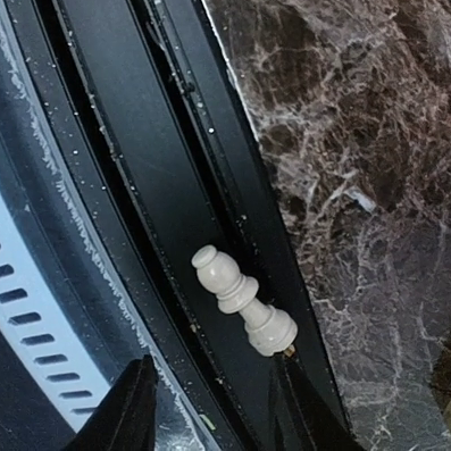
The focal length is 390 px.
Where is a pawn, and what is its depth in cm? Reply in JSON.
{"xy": [270, 328], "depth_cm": 11.6}
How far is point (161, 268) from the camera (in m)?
0.13
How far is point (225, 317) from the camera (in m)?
0.13
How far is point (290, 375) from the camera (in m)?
0.08
